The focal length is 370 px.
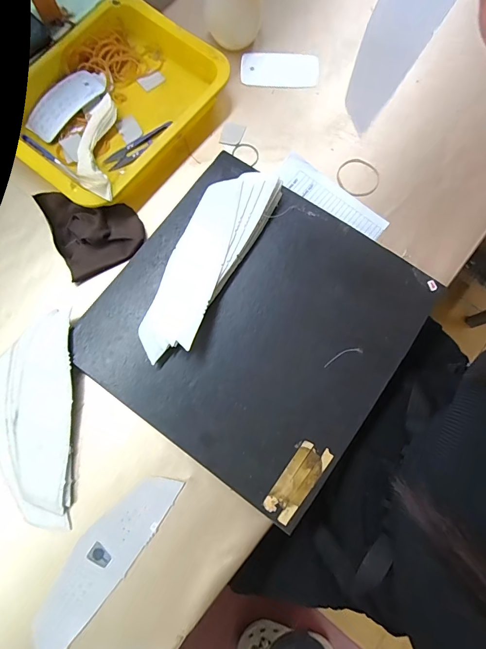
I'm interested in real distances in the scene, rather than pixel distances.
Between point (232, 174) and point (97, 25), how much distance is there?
10.72 inches

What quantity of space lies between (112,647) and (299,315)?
0.37 metres

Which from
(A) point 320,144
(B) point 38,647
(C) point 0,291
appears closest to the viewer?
(B) point 38,647

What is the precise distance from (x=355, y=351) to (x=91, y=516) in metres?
0.32

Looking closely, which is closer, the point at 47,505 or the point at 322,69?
the point at 47,505

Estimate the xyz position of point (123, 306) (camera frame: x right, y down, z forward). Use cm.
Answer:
(-13.0, -2.0, 39.9)

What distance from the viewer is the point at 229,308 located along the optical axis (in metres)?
0.40

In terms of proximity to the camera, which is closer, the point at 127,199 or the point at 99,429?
the point at 99,429

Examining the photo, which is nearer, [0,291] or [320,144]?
[0,291]

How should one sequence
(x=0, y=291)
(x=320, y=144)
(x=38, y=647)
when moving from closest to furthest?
(x=38, y=647)
(x=0, y=291)
(x=320, y=144)

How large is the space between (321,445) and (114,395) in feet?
0.72

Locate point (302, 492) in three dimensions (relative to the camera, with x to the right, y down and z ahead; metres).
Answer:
(0.058, 0.165, 0.363)

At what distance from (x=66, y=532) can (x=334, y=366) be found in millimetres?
321

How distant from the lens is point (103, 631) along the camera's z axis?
1.159ft

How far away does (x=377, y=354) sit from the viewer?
39.0 centimetres

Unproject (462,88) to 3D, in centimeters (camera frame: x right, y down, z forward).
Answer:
(28.3, -30.4, 47.4)

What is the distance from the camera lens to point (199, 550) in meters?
0.37

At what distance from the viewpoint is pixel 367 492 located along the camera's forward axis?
405mm

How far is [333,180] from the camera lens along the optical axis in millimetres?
457

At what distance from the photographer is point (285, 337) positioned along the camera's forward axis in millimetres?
396

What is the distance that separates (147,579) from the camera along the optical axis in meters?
0.36

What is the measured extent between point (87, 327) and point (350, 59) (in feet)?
1.58

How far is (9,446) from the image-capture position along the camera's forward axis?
1.259ft
